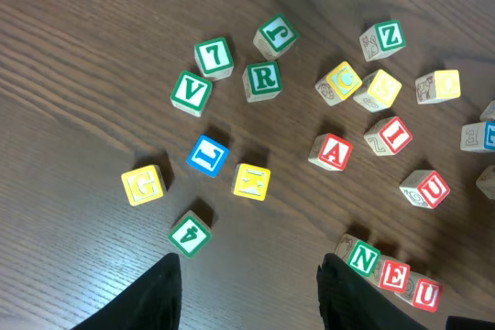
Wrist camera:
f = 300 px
[request] If the jaws kept going straight ahead, would they pass within 2 inches of the red-lettered wooden cube seen at [330, 152]? Return JSON.
[reply] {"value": false}
[request] How much up or down, in end-effector terms, separates the jaws' aim from the yellow-topped cube seen at [375, 96]? (in inches) Return JSON. Use signs: + is up.
[reply] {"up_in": 0.1}
[request] Would you need to slide right to line up with the yellow-topped cube seen at [375, 96]? Return JSON.
[reply] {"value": true}
[request] Lateral offset direction of the yellow cube seen at [142, 180] relative to the TCP: left or right? Return JSON.
[reply] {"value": "left"}
